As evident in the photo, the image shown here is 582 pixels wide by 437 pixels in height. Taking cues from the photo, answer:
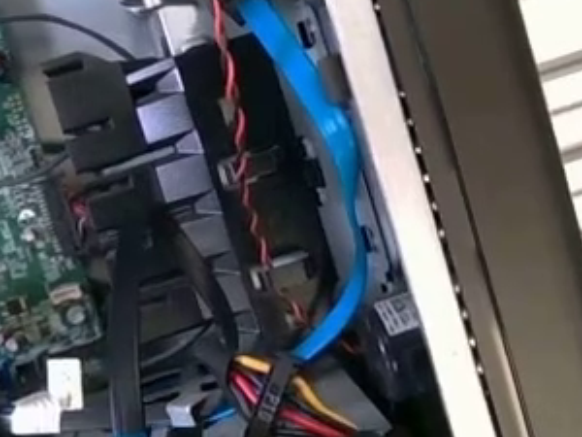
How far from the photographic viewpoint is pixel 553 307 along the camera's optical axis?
0.194m

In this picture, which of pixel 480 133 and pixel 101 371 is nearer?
pixel 480 133

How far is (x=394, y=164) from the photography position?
186mm

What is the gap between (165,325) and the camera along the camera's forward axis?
0.840ft

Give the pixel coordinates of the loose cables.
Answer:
[278, 395]

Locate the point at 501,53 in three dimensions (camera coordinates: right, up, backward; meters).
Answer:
(0.050, 0.039, -0.188)

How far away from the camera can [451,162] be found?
18.7cm

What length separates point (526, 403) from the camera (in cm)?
19.3

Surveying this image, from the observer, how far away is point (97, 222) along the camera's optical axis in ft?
0.824

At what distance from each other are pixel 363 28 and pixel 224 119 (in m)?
0.076

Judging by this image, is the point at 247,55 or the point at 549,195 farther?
the point at 247,55

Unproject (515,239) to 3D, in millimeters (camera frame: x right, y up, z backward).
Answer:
(54, -5, -191)

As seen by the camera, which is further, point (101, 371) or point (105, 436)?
point (101, 371)

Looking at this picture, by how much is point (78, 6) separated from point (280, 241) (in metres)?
0.154

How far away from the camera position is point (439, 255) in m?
0.189

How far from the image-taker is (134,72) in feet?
0.814

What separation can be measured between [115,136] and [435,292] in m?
0.120

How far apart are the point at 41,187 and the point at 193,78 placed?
11.1 centimetres
